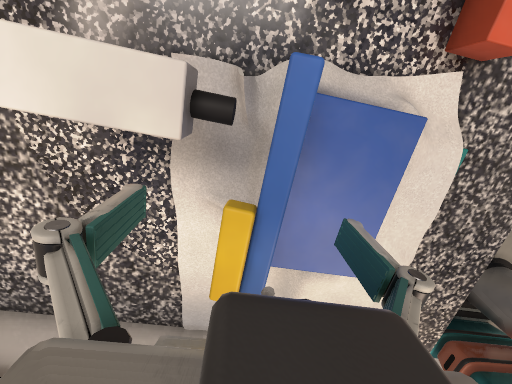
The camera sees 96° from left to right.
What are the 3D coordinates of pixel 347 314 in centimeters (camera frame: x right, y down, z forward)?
(1.4, 1.9, 3.5)

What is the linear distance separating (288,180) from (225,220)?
3.6 cm

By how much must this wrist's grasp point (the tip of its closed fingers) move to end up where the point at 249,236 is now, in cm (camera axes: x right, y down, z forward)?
(0.3, 0.4, -5.7)

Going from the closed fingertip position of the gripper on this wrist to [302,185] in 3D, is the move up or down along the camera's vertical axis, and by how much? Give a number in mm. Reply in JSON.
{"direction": "up", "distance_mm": 25}

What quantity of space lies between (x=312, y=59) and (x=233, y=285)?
11.4cm

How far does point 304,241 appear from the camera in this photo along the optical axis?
270 millimetres

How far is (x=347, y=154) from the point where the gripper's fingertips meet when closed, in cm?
13.1

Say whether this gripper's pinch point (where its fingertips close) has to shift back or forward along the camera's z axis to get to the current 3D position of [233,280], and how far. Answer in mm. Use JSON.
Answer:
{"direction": "back", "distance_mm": 48}

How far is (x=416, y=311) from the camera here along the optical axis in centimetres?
10.4

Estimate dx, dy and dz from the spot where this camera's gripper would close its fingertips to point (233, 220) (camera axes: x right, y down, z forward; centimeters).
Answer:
(-0.4, -0.5, -6.0)

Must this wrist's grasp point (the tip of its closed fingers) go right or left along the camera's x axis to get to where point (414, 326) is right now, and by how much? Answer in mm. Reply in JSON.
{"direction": "right", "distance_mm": 73}

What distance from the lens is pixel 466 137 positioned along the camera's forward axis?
0.297 m

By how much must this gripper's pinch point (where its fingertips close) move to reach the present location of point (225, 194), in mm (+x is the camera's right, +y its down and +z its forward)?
(-33, -15, 126)

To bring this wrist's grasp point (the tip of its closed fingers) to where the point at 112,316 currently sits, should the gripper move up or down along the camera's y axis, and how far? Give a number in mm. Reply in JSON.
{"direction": "down", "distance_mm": 18}

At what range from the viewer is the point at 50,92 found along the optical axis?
0.455ft

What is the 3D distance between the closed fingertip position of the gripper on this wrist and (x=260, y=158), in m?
0.122

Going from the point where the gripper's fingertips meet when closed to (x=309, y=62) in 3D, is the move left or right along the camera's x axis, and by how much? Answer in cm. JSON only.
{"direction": "right", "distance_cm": 2.8}

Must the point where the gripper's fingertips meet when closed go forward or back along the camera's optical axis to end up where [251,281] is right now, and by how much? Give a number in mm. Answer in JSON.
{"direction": "back", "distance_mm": 44}

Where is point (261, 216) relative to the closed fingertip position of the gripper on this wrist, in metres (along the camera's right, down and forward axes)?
(0.009, -0.006, -0.058)
